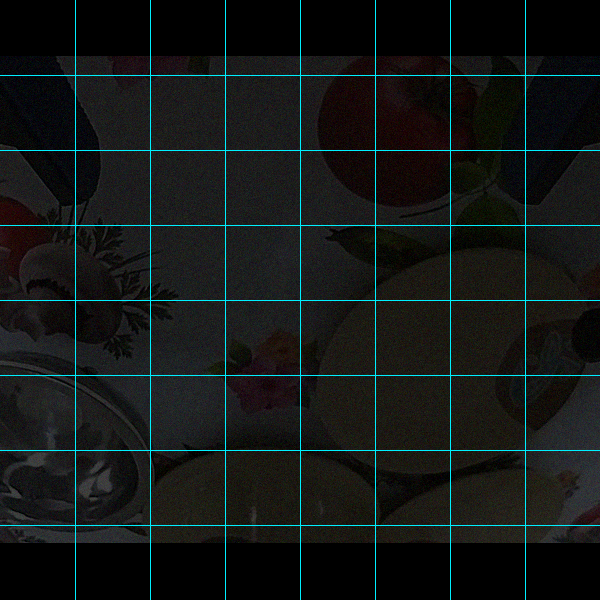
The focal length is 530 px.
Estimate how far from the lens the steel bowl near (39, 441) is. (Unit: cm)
Roughly 27.7 centimetres from the viewpoint.

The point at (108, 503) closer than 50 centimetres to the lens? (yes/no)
yes

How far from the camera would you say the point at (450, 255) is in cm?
Somewhere near 22.1 centimetres.

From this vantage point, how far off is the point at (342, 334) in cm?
Its depth is about 24.1 centimetres.

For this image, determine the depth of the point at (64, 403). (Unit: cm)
Roughly 26.6 centimetres from the viewpoint.

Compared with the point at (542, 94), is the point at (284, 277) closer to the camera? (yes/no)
no

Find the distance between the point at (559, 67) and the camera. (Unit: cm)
Looks like 8.2 centimetres.

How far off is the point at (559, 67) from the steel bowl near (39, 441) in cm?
approx 30.6 centimetres

